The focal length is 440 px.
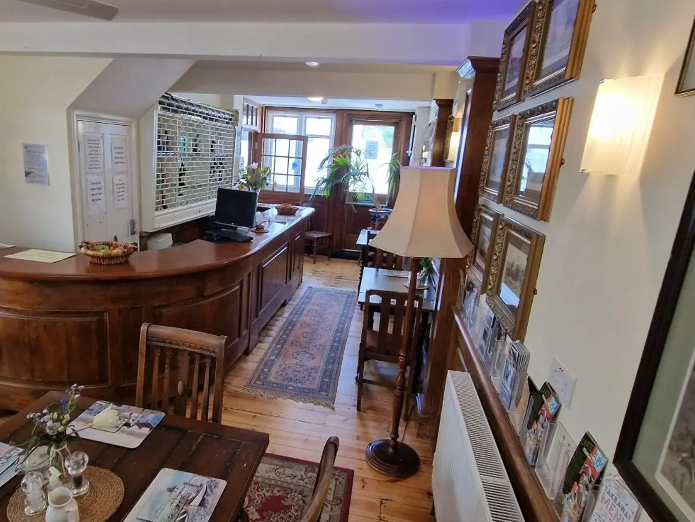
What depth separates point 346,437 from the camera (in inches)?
110

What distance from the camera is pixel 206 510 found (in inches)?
46.4

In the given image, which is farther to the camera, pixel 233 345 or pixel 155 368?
pixel 233 345

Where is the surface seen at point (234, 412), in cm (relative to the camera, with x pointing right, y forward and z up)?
(-77, 285, -102)

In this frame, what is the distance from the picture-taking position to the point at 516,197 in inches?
70.5

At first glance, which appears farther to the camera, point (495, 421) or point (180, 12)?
point (180, 12)

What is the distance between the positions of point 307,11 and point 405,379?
84.8 inches

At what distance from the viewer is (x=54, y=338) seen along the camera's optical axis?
2.37m

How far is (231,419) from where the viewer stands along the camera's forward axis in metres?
2.78

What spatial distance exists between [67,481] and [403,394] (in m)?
1.82

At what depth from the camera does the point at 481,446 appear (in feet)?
5.13

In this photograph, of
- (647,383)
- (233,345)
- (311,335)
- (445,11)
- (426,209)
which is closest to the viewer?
(647,383)

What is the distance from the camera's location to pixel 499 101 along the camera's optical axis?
7.55ft

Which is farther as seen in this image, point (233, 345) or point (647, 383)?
point (233, 345)

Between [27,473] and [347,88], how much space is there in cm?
476

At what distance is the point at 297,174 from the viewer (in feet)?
25.9

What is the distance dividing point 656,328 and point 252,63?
14.7ft

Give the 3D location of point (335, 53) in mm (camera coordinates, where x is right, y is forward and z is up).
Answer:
(-98, 2780, 1283)

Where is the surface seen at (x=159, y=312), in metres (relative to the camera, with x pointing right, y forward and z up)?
(-1.16, 2.57, -0.32)

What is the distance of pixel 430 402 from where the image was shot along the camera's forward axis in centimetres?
290

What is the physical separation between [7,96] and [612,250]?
13.8 ft

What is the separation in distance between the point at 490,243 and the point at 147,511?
1.68 metres

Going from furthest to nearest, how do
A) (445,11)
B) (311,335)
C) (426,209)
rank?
(311,335) → (445,11) → (426,209)
